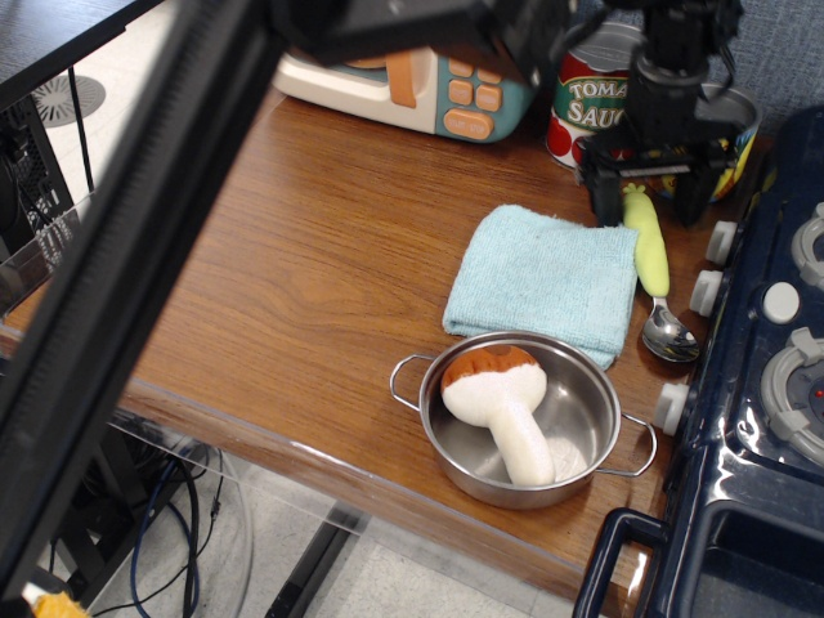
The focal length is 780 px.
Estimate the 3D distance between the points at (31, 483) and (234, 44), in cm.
11.4
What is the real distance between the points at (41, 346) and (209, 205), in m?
0.052
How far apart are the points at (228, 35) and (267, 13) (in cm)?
1.2
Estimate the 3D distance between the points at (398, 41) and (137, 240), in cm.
7.7
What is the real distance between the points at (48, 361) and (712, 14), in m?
0.388
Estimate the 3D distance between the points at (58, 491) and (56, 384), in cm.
3.2
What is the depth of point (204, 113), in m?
0.180
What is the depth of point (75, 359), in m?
0.181
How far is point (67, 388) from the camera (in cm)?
18.3
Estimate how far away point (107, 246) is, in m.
0.182
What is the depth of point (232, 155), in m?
0.193
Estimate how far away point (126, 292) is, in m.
0.185
